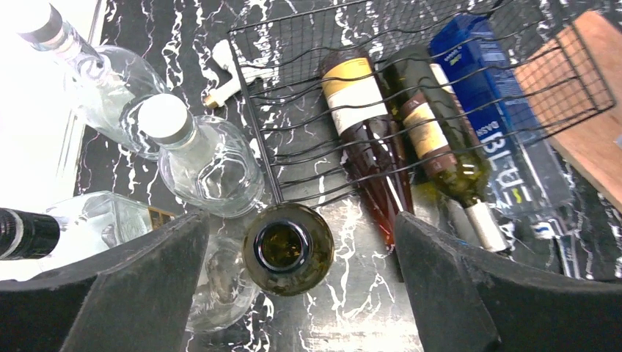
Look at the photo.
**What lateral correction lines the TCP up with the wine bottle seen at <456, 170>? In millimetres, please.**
right by 186 millimetres

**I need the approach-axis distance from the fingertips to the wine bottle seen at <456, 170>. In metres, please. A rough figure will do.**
0.17 metres

